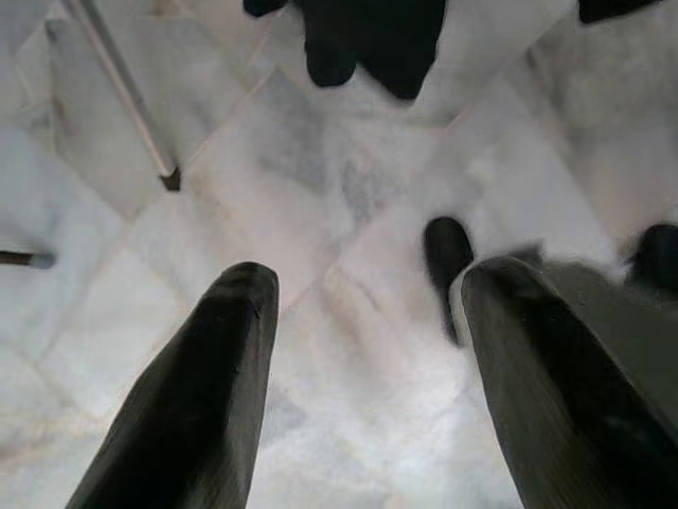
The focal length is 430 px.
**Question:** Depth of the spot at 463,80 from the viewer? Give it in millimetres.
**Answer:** I'd estimate 623mm.

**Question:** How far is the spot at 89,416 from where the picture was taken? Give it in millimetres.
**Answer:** Close to 701mm.

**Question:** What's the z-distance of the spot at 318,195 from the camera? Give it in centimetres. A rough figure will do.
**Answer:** The depth is 65cm.

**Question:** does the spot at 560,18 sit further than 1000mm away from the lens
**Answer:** No

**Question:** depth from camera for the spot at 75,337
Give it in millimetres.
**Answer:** Somewhere near 694mm.

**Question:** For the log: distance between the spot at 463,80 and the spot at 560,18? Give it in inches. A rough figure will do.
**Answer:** I'd say 6in.

